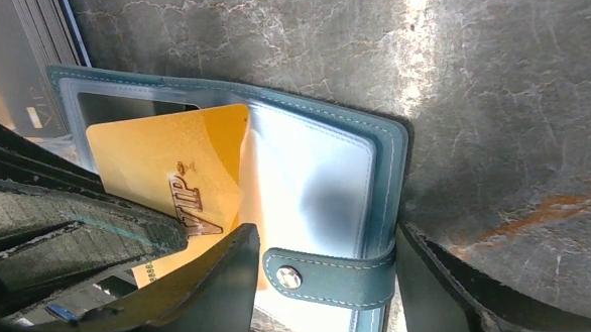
Projected onto the approach axis, the distance from the fingertips to the wallet seen at 329,149 comes to 1.8 cm.
